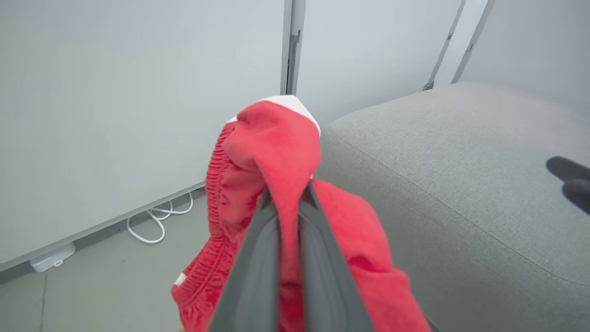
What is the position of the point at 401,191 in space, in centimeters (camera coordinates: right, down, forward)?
(19.3, 5.8, 40.7)

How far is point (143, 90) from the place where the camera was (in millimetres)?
491

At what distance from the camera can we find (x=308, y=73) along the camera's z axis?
782 millimetres

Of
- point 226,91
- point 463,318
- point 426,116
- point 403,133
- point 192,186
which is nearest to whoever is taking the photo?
point 463,318

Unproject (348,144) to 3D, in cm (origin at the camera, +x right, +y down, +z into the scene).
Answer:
(12.0, -3.4, 50.1)

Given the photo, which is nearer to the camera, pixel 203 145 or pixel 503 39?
pixel 203 145

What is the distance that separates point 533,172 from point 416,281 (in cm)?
29.7

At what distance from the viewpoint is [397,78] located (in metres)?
1.146

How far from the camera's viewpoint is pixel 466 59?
1.173m

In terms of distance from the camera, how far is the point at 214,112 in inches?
24.80

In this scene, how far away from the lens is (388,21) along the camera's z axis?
87.6 cm

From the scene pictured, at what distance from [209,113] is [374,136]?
0.438 metres

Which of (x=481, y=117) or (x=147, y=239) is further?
(x=147, y=239)

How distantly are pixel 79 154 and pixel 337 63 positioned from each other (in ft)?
2.655

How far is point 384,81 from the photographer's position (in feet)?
3.598

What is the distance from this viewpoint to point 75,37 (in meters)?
0.379

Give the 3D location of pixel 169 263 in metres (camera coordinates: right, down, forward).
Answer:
(-0.333, 0.275, 0.589)

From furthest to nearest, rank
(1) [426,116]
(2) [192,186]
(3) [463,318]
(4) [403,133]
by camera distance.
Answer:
1. (2) [192,186]
2. (1) [426,116]
3. (4) [403,133]
4. (3) [463,318]

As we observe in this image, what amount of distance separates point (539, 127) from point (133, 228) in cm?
115.9

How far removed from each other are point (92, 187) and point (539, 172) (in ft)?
3.129

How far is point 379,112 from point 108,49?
614mm

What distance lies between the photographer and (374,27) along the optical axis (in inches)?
33.31

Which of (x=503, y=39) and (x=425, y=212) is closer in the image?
(x=425, y=212)
